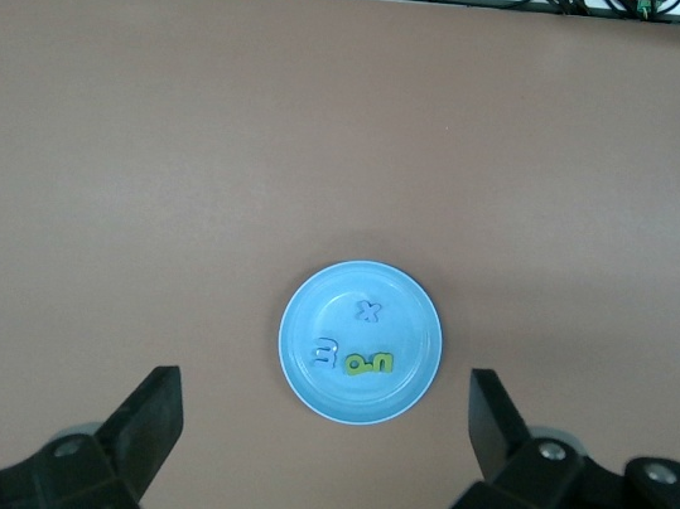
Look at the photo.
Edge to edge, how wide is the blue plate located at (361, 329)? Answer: 19.9 cm
